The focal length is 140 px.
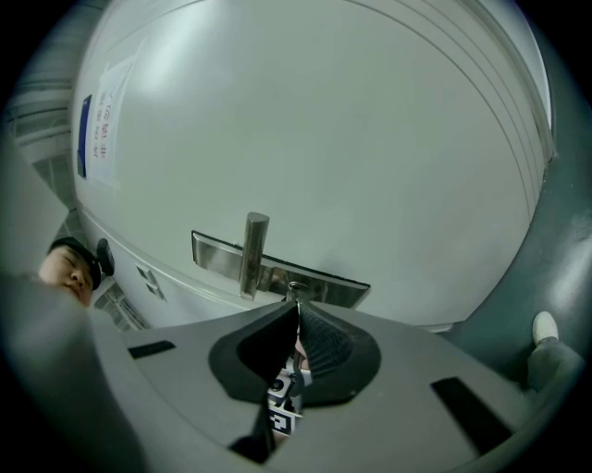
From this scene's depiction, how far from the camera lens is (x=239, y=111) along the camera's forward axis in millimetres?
131

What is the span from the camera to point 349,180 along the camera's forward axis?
0.165 m

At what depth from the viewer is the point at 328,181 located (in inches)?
6.59

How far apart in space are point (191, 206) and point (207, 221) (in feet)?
0.123

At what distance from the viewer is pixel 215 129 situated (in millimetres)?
141

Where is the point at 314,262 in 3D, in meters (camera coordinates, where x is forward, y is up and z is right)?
(0.219, -0.045, 0.025)

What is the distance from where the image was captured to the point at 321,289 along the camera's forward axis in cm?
23.3

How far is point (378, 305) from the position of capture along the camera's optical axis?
0.263 m

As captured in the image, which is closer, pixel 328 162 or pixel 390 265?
pixel 328 162

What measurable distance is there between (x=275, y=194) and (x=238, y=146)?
0.259 feet

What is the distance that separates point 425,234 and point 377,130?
18.0 cm

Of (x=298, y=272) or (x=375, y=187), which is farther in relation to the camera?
(x=298, y=272)

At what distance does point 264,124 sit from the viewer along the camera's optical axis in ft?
0.457

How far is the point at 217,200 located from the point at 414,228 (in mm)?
305

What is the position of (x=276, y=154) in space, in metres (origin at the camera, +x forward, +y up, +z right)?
(0.155, 0.097, -0.027)

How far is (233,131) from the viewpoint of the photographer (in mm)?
143
